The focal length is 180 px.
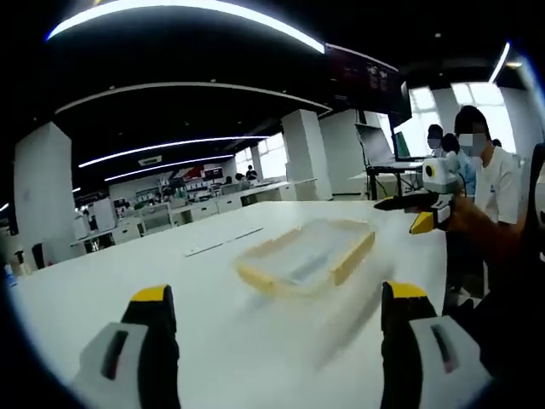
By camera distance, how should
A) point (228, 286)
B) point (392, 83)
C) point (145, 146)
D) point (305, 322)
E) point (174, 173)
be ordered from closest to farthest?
point (305, 322) → point (228, 286) → point (392, 83) → point (145, 146) → point (174, 173)

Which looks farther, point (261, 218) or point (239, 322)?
point (261, 218)

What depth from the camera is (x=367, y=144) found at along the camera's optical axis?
798mm

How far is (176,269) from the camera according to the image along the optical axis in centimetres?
38.6

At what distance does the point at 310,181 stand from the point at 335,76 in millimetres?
3294

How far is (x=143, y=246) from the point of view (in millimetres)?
629

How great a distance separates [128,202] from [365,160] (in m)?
6.685

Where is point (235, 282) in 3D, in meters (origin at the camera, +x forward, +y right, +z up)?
(0.307, -0.078, -0.145)

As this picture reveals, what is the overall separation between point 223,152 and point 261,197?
335.6 cm

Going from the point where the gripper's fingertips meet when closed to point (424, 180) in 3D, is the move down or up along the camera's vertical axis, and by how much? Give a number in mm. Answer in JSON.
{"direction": "up", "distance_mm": 97}

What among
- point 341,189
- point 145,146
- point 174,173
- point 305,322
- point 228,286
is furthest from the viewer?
point 174,173

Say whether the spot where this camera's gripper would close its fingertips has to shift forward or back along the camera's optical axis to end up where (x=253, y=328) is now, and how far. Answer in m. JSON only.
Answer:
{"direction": "forward", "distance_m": 0.060}

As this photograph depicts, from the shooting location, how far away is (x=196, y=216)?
2236 millimetres

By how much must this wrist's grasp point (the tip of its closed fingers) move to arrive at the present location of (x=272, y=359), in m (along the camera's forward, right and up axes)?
(0.009, -0.003, -0.107)

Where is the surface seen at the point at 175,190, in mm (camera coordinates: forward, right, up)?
(4964, -3148, 439)

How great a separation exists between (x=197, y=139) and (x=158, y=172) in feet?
7.142

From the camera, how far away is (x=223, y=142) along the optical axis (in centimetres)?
557.9

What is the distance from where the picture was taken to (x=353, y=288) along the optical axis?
225 mm

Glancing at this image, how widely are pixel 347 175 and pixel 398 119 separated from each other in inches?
141.36

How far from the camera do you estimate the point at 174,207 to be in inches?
103.44

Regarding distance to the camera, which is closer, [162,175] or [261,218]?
[261,218]

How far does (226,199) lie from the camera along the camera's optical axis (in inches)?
100.49

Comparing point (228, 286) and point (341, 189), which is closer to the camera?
point (228, 286)

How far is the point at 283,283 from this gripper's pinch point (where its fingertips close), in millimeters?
41

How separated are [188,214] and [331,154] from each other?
4.137m

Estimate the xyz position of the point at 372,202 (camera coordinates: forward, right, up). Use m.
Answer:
(0.709, 0.417, 0.010)

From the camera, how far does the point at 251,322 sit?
0.644 ft
